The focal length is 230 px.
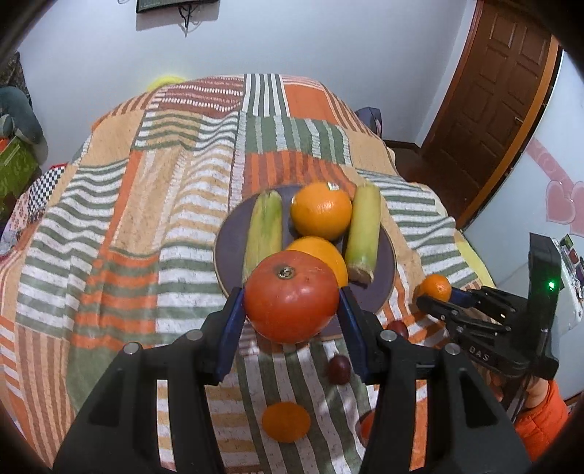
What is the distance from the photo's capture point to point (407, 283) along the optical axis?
0.225 meters

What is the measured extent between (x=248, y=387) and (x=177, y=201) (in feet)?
0.728

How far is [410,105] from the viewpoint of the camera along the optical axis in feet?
4.883

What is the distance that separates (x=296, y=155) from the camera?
1.126 feet

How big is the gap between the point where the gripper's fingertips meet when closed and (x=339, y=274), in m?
0.064

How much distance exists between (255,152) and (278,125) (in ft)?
0.312

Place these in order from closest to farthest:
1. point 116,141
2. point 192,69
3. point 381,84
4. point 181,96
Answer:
point 116,141, point 181,96, point 192,69, point 381,84

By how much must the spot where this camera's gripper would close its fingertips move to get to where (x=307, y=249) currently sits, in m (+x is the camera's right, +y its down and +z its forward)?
(0.012, -0.023, 0.050)

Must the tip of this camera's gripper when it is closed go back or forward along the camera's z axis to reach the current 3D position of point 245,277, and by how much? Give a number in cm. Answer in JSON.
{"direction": "forward", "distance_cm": 5.3}

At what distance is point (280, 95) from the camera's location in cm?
46.6

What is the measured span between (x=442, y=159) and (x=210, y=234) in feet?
7.015

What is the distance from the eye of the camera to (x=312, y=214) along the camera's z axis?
0.221 meters

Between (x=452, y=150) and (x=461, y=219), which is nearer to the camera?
(x=461, y=219)

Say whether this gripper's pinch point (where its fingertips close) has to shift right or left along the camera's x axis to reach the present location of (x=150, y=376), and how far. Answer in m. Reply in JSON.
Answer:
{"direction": "left", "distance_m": 0.052}

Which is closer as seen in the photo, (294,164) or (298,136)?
(294,164)

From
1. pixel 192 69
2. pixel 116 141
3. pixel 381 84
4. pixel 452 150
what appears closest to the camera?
pixel 116 141

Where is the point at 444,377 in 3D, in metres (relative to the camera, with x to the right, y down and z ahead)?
(0.050, 0.047, 0.050)

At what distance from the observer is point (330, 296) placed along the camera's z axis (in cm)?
10.5

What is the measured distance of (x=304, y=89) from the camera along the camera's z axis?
503mm

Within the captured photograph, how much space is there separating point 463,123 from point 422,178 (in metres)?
0.663

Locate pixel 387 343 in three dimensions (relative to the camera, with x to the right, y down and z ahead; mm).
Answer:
(34, 39, 70)

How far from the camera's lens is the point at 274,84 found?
1.626 ft

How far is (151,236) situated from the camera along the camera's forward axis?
228 mm

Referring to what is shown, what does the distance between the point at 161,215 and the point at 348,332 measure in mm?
255

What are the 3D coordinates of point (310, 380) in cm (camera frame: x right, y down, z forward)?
(1.4, 12.1, 15.8)

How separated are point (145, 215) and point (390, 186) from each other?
14.33 inches

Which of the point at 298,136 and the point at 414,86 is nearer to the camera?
the point at 298,136
